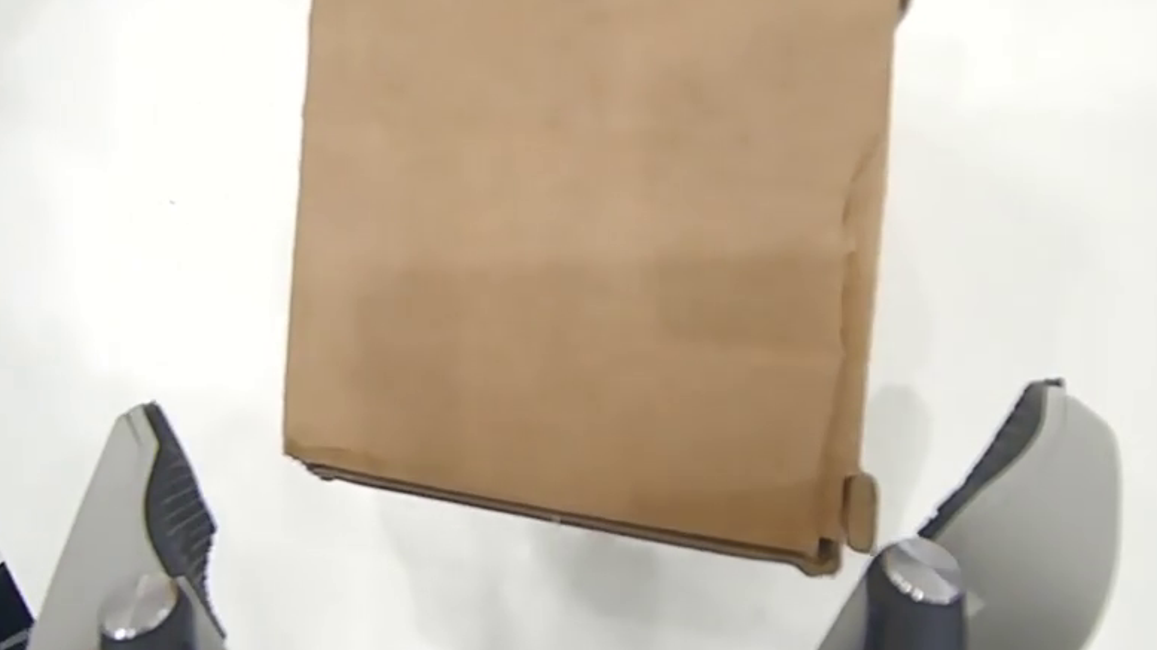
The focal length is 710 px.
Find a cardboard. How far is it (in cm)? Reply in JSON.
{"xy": [594, 158], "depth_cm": 9.1}
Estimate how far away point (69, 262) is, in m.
0.211
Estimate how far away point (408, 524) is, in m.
0.195
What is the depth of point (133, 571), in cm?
8.7
